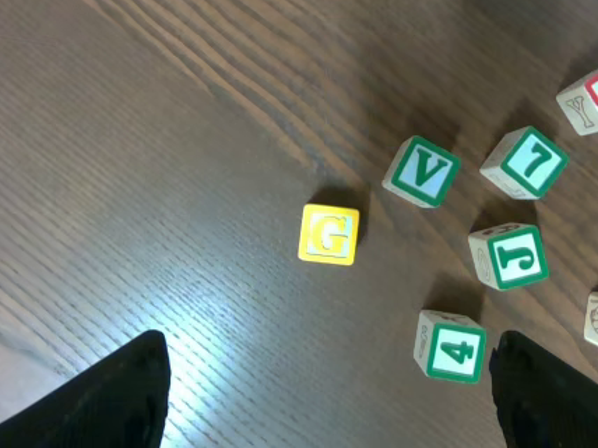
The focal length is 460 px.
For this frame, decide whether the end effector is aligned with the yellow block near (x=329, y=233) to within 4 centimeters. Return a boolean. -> false
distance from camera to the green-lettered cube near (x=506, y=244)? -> It's about 24.7 centimeters away.
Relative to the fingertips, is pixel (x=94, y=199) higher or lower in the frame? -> Pixel (x=94, y=199) is higher in the frame.
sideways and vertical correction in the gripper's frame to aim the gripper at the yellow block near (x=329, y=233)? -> Go 0.1 centimeters right and 5.2 centimeters down.
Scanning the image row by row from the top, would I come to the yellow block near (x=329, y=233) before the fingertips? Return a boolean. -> True.
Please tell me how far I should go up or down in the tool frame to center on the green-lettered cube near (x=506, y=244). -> Move the gripper 6.0 centimeters down.
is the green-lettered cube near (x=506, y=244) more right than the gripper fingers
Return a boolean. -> true
